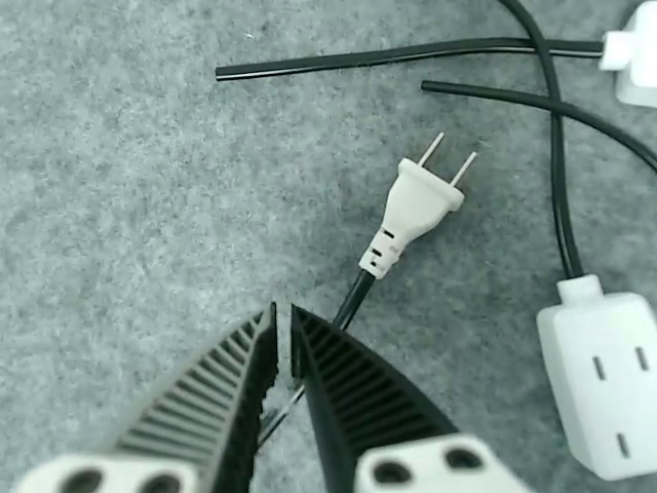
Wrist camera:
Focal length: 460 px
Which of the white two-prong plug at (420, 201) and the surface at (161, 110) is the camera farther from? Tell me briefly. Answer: The surface at (161, 110).
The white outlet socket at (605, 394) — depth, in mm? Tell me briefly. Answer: Roughly 132 millimetres from the viewpoint.
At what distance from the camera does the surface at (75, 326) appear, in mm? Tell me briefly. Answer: Around 179 millimetres.
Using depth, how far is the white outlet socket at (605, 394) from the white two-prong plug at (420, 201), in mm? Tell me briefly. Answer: roughly 77 millimetres
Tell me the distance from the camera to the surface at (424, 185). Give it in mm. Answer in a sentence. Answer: It's 151 millimetres away.
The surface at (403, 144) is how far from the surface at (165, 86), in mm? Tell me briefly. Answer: ~96 millimetres
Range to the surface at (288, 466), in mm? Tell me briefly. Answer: 162 millimetres or so.
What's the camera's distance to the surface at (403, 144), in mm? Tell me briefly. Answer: Close to 167 millimetres.
